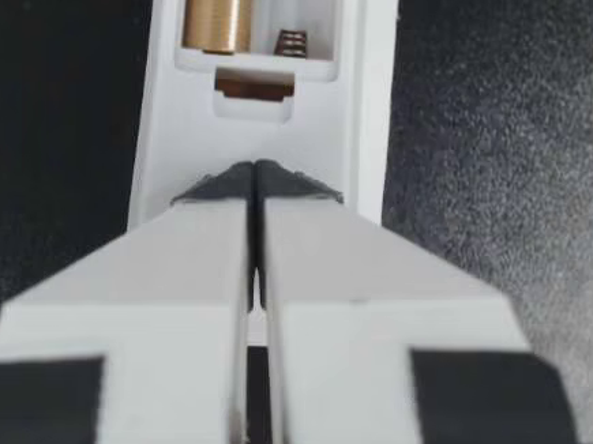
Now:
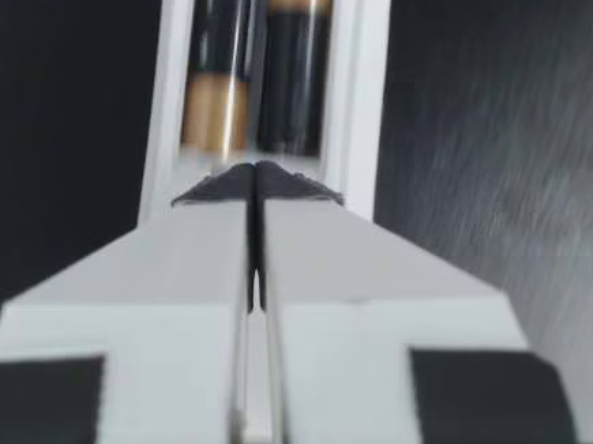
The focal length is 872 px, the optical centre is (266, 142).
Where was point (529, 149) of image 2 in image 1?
[555, 50]
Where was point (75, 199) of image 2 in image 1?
[73, 109]
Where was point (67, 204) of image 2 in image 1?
[64, 114]
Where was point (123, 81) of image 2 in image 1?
out of view
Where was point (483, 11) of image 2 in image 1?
out of view
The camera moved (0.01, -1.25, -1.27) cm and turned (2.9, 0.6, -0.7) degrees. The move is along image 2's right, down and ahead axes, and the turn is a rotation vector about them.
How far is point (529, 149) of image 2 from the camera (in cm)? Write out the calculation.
Match in image 1: (555, 50)
Lens distortion: small
With the camera's turn undone = (555, 50) rotated by (-2.9, -0.6, 0.7) degrees = (545, 98)
Parallax in y = 98 - 149 = -51 px
Pixels from centre = 98 - 142 = -44 px
Depth = (focal length × move down - pixels from centre × move ahead) / parallax = (872 × (-1.25) - (-44) × (-1.27)) / (-51) = (-1090 - 55.88) / (-51) = -1145.88 / (-51) = 22.5 cm
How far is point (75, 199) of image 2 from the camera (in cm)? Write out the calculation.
Match in image 1: (73, 109)
Lens distortion: small
With the camera's turn undone = (73, 109) rotated by (-2.9, -0.6, 0.7) degrees = (64, 151)
Parallax in y = 151 - 199 = -48 px
Pixels from centre = 151 - 142 = 9 px
Depth = (focal length × move down - pixels from centre × move ahead) / parallax = (872 × (-1.25) - 9 × (-1.27)) / (-48) = (-1090 - (-11.43)) / (-48) = -1078.57 / (-48) = 22.5 cm
